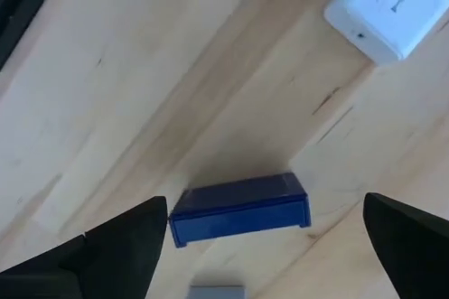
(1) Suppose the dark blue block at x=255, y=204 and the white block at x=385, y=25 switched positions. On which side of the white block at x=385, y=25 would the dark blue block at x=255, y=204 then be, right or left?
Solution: Right.
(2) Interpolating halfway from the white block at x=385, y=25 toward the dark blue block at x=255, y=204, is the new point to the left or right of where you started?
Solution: Left.
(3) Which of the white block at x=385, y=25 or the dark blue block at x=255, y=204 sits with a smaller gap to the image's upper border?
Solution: The white block.
